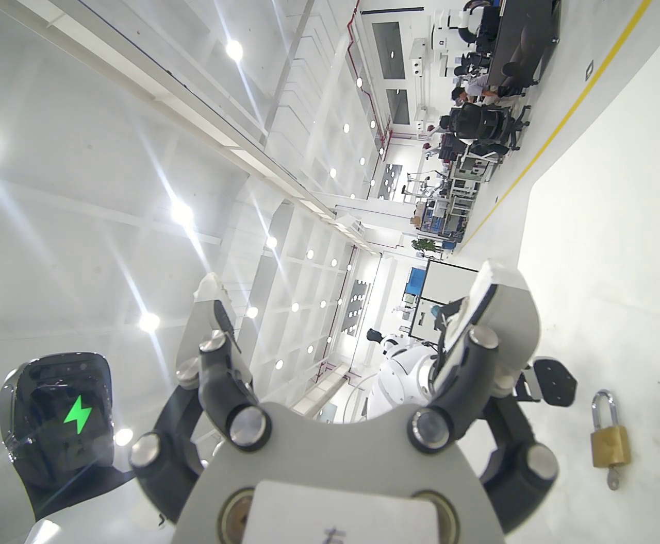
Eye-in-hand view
<question>Depth check: which is nearer the camera, the point at (x=303, y=406) or the point at (x=546, y=19)? Answer in JSON.</question>
<answer>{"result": "point at (x=546, y=19)"}</answer>
<question>Please give distance of the point at (x=397, y=69) from the point at (x=546, y=19). I need it in feet. Answer in JSON.</question>
<answer>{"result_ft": 13.2}</answer>
<question>checking depth order, the point at (x=114, y=310) or the point at (x=273, y=322) nearer the camera? Answer in JSON.</question>
<answer>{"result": "point at (x=114, y=310)"}</answer>
<question>The point at (x=537, y=417) or the point at (x=503, y=476), which one's closer? Answer in JSON.</question>
<answer>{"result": "point at (x=503, y=476)"}</answer>
